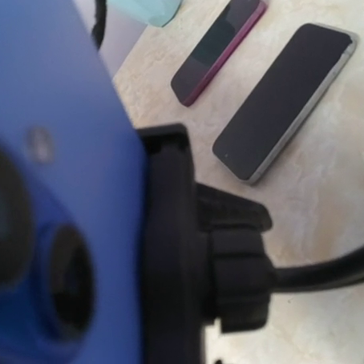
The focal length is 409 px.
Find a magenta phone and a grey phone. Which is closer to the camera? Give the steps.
Magenta phone: pixel (217, 46), depth ≈ 44.3 cm
Grey phone: pixel (285, 99), depth ≈ 32.1 cm
Compare the depths: 32.1 < 44.3
Answer: grey phone
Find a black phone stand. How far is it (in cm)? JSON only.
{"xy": [173, 244], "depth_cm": 9.4}
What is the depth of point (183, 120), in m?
0.460
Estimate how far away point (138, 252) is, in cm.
9.4
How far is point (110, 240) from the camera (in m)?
0.078
